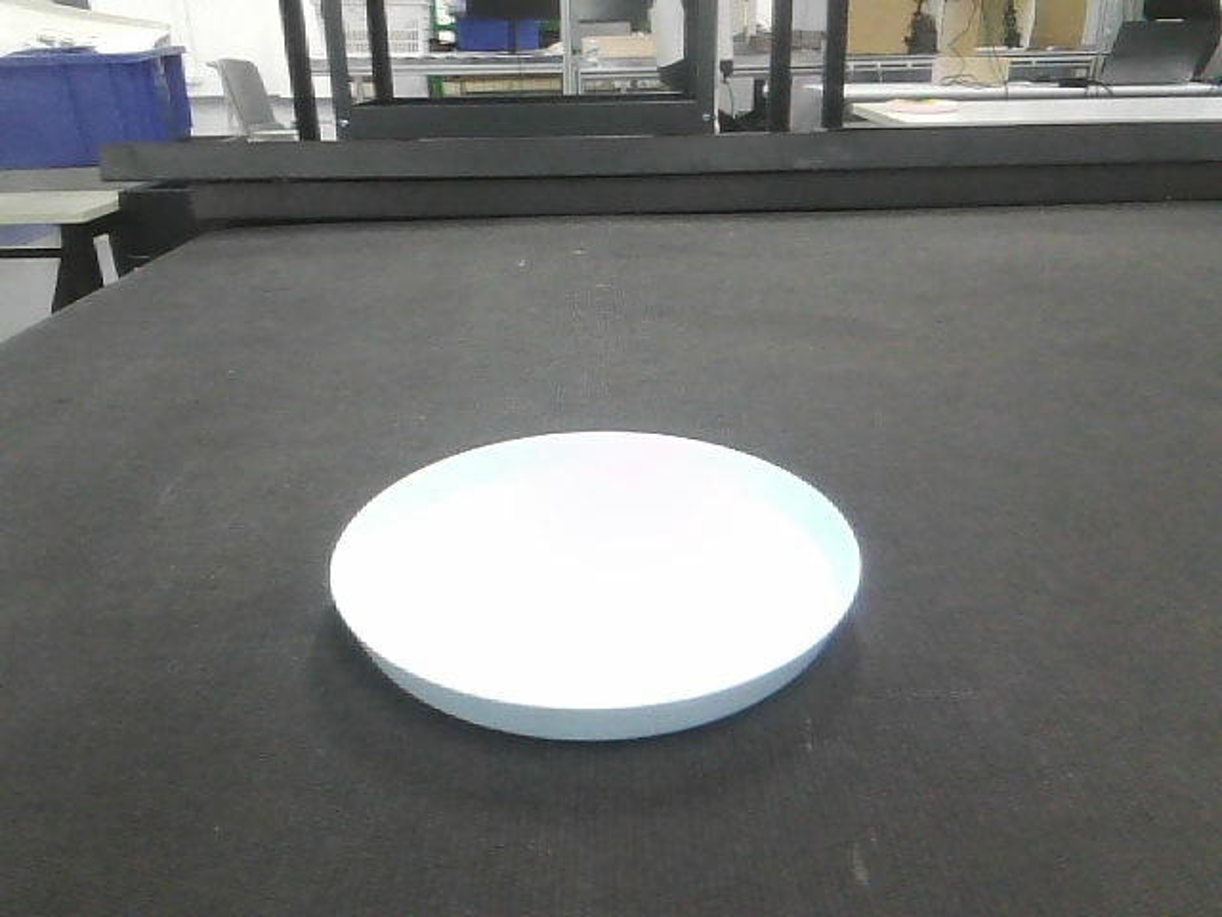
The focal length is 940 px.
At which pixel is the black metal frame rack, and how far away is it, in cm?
(384, 117), 173.1 cm
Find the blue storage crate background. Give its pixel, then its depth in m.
(60, 106), 1.554 m
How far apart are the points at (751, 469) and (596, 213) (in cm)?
67.5
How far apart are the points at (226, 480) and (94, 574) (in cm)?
8.3
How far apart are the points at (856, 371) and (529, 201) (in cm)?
55.7
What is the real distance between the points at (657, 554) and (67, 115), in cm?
161.0
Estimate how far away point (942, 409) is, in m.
0.505
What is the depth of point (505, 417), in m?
0.500
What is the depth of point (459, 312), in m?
0.694
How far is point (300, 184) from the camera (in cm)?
100.0
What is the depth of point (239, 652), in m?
0.315
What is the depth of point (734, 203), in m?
1.005
